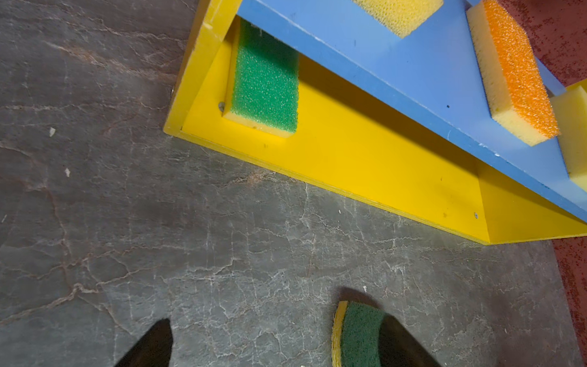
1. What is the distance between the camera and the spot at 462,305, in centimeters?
39.3
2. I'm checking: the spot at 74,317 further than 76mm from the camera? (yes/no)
yes
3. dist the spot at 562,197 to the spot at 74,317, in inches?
16.2
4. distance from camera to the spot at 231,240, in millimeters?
232
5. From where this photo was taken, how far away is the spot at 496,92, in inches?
9.1
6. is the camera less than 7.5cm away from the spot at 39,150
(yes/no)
no
